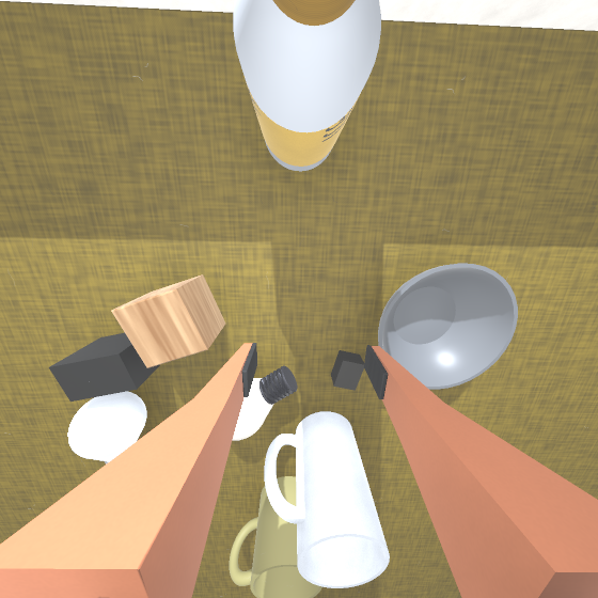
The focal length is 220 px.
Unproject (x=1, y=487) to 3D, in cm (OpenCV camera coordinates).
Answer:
(-36.3, 23.0, 27.2)

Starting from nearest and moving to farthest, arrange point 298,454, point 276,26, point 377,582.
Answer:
point 276,26 < point 298,454 < point 377,582

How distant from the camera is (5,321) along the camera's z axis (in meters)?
0.207

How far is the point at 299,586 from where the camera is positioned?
237 mm

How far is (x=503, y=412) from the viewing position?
25.8 centimetres

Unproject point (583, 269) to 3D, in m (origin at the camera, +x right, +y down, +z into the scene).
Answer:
(0.265, -0.027, 0.208)

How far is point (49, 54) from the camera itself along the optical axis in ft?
0.493

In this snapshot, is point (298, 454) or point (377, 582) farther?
point (377, 582)

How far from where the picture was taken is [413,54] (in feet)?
0.511

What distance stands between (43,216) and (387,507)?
19.57 inches

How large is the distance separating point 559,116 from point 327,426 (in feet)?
1.067

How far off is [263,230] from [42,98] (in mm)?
175

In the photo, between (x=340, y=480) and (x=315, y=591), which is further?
(x=315, y=591)

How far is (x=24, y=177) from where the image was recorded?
0.172m

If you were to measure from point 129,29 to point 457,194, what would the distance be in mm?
263

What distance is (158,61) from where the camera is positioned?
6.02 inches

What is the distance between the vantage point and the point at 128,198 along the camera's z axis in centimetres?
17.8
